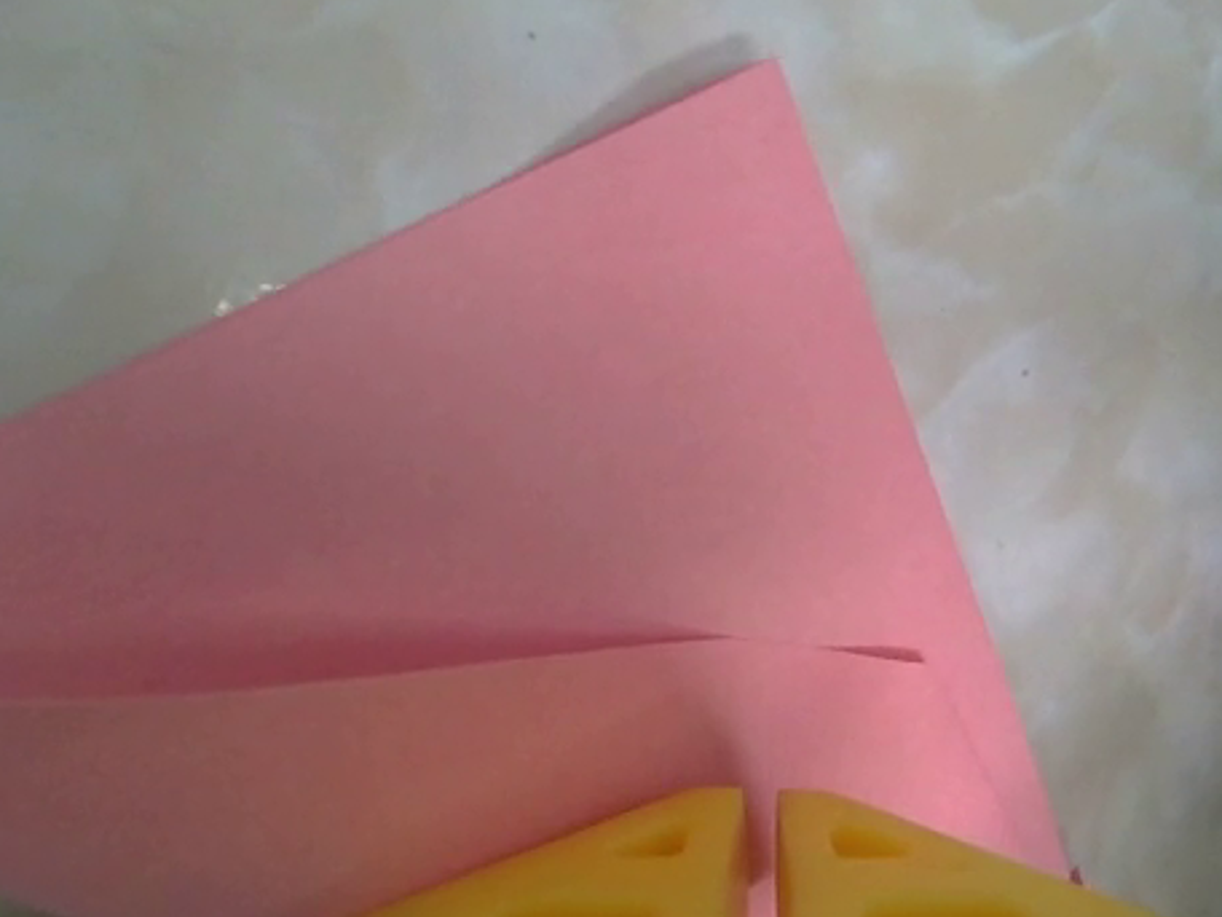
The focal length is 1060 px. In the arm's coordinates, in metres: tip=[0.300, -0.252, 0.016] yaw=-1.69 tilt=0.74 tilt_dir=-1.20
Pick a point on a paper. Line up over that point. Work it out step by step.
Paper: at (529, 526)
Spot straight below the gripper: (753, 834)
Error right in the picture ≈ -0.022 m
Error up in the picture ≈ 0.032 m
Picture right, in the arm's axes = (cos(yaw), sin(yaw)) = (cos(-1.69), sin(-1.69)) = (-0.119, -0.993)
Picture up, in the arm's axes = (-sin(yaw), cos(yaw)) = (0.993, -0.119)
Move = error right × picture right + error up × picture up = -0.022 × (-0.119, -0.993) + 0.032 × (0.993, -0.119) = (0.034, 0.018) m
New position = tip + move = (0.300, -0.252) + (0.034, 0.018) = (0.334, -0.234) m
Distance to move = √(0.034² + 0.018²) = 0.038 m
Lined up to begin with (within 0.02 m)? 0.038 ≥ 0.02, so no
